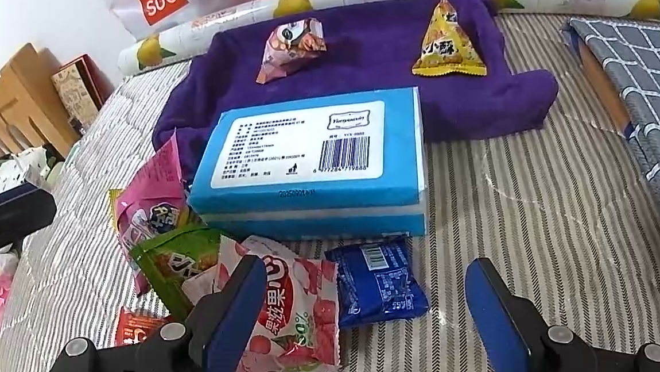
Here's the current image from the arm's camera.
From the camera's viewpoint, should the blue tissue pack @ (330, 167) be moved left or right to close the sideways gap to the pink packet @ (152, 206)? Left
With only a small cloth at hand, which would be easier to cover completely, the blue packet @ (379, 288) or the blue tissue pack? The blue packet
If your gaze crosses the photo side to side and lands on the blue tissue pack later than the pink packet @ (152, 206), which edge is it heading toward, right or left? Right
